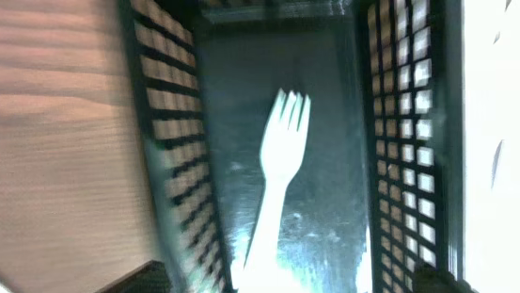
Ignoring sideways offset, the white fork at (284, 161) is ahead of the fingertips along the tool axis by 112 mm.
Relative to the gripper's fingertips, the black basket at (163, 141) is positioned 51 mm to the left, 27 mm up and 49 mm forward.
